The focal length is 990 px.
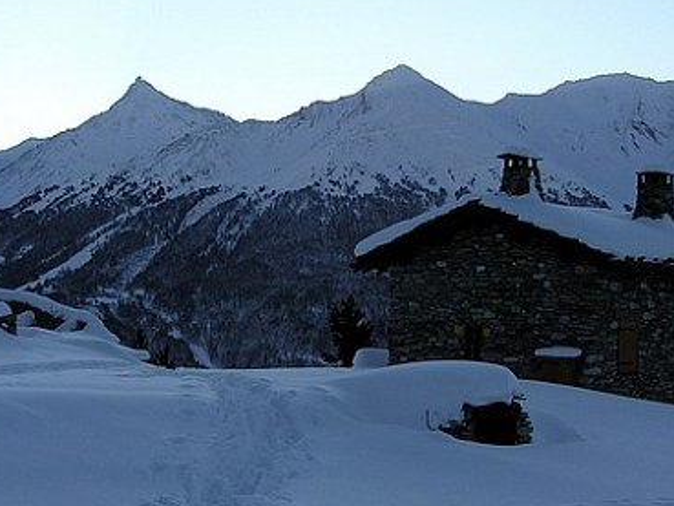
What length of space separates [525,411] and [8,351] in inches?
400

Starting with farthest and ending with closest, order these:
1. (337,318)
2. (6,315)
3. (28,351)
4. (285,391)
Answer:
(337,318)
(6,315)
(28,351)
(285,391)

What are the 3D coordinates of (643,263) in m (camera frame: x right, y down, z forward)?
(6.20, 0.23, 20.68)

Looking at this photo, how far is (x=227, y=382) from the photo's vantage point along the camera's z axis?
15.1 meters

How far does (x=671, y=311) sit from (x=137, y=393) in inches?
530

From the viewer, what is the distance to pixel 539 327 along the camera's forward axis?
2086 cm

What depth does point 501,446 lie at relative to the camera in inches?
509

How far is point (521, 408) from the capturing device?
44.8ft

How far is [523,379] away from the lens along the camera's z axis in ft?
66.5

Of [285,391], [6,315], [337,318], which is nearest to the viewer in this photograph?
[285,391]

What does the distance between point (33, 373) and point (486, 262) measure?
10109 millimetres

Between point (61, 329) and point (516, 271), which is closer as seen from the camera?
point (516, 271)

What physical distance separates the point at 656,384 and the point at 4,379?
1403 cm

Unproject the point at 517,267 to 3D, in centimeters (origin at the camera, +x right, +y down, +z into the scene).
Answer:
(376, 31, 2109)

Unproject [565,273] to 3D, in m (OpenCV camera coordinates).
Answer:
(4.69, 0.42, 20.89)

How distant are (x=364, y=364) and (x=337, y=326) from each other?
863 cm

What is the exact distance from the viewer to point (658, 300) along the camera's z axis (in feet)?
70.5

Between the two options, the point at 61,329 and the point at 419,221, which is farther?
the point at 61,329

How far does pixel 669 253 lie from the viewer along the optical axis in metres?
21.2

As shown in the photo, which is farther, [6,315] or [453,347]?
[6,315]

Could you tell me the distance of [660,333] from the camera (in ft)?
70.6

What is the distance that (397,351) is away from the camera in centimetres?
2231

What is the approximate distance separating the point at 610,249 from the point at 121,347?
12.0 meters
